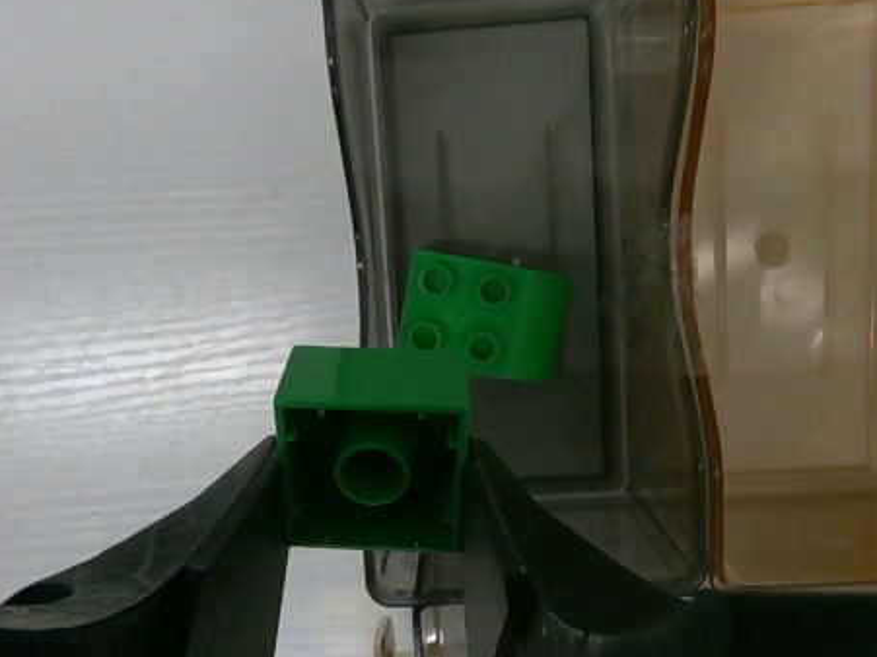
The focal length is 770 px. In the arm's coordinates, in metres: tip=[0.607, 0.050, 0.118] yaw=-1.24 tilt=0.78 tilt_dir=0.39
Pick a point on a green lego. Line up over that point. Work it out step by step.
Green lego: at (372, 448)
Spot straight below the gripper: (374, 455)
Offset right in the image: about 0.003 m
Offset up in the image: about 0.006 m
Image right, in the arm's axes = (cos(yaw), sin(yaw)) = (cos(-1.24), sin(-1.24)) = (0.325, -0.946)
Image up, in the arm's axes = (-sin(yaw), cos(yaw)) = (0.946, 0.325)
Move = offset right * image right + offset up * image up = 0.003 * (0.325, -0.946) + 0.006 * (0.946, 0.325) = (0.007, -0.001) m
Target = tip + move = (0.607, 0.050) + (0.007, -0.001) = (0.614, 0.049) m
Distance to move = sqrt(0.007^2 + (-0.001)^2) = 0.007 m
Lined up before the move (within 0.02 m)? 0.007 < 0.02, so yes
